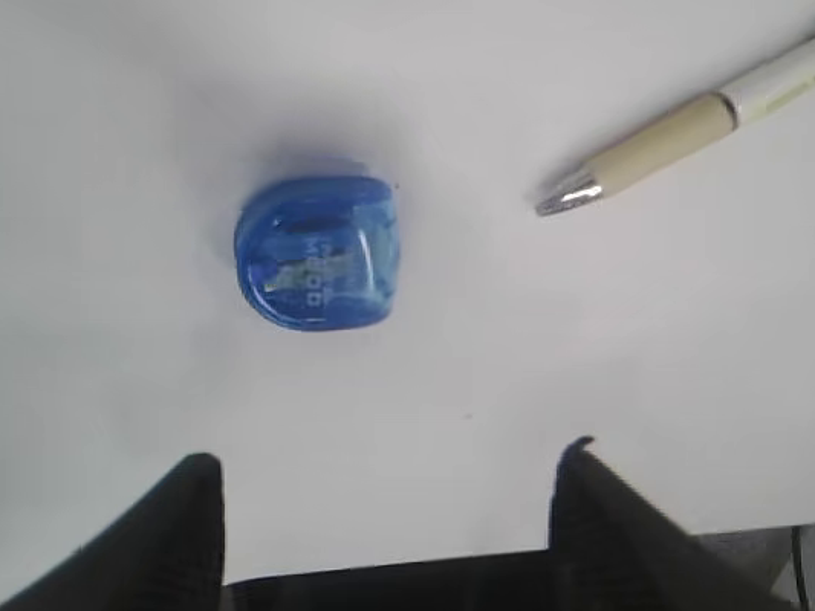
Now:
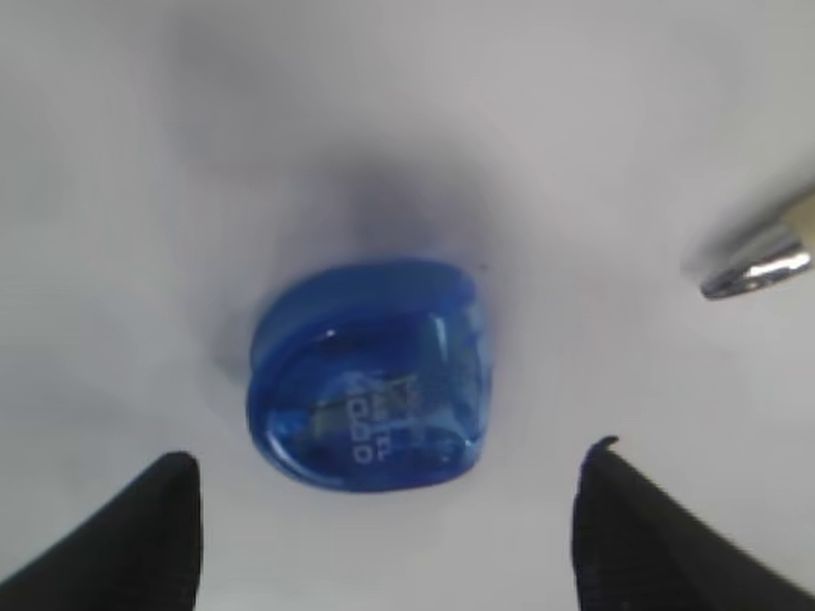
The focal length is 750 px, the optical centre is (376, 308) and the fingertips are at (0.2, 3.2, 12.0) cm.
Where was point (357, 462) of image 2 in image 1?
[309, 304]
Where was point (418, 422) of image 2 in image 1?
[350, 279]
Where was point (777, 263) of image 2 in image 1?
[581, 192]
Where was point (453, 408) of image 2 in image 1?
[373, 273]
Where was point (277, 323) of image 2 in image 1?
[258, 206]
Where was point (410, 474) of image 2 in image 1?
[344, 318]
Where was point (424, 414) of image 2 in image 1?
[354, 275]
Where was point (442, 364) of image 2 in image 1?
[368, 240]
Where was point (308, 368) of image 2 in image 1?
[280, 235]
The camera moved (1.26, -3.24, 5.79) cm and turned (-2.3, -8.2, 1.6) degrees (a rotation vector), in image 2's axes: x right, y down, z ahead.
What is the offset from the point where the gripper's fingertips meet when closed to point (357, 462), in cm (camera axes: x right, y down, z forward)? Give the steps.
Same point in image 1: (309, 304)
Lens distortion: small
Corrected for the turn = (309, 304) rotated by (2.3, 8.2, -1.6) degrees = (416, 274)
Parallax in y = 274 - 462 = -188 px
Pixels from centre = 274 - 308 = -34 px
Depth = (focal length * move down - pixels from centre * move ahead) / parallax = (750 * (-3.24) - (-34) * 5.79) / (-188) = (-2430 - (-196.86)) / (-188) = -2233.14 / (-188) = 11.9 cm
Right of the camera = (x - centre x) * depth / focal length = (357 - 376) * 11.9 / 750 = -0.3 cm
Down from the camera = (y - centre y) * depth / focal length = (462 - 308) * 11.9 / 750 = 2.4 cm
From the fingertips = (right, down, depth) - fingertips = (-0.3, 2.4, 11.9) - (0.2, 3.2, 12.0) = (-0.5, -0.8, -0.1) cm
Is that point where the fingertips would close? yes
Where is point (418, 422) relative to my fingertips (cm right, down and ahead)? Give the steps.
Same point in image 1: (350, 279)
Lens distortion: small
Corrected for the turn = (350, 279) rotated by (2.3, 8.2, -1.6) degrees = (457, 248)
Parallax in y = 248 - 422 = -174 px
Pixels from centre = 248 - 308 = -60 px
Depth = (focal length * move down - pixels from centre * move ahead) / parallax = (750 * (-3.24) - (-60) * 5.79) / (-174) = (-2430 - (-347.4)) / (-174) = -2082.6 / (-174) = 12.0 cm
Right of the camera = (x - centre x) * depth / focal length = (418 - 376) * 12.0 / 750 = 0.7 cm
Down from the camera = (y - centre y) * depth / focal length = (422 - 308) * 12.0 / 750 = 1.8 cm
From the fingertips = (right, down, depth) - fingertips = (0.7, 1.8, 12.0) - (0.2, 3.2, 12.0) = (0.5, -1.4, 0.0) cm
Is that point where the fingertips would close? maybe
